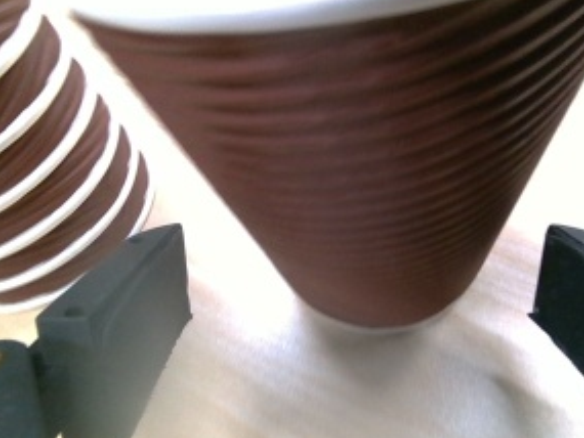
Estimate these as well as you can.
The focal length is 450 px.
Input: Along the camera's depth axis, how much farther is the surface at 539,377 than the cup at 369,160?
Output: About 0.059 m
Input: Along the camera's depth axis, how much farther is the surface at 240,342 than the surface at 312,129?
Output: About 0.087 m
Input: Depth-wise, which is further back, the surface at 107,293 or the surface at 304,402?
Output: The surface at 304,402
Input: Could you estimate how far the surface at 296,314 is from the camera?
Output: About 0.141 m
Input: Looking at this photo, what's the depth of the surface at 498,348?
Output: About 0.122 m
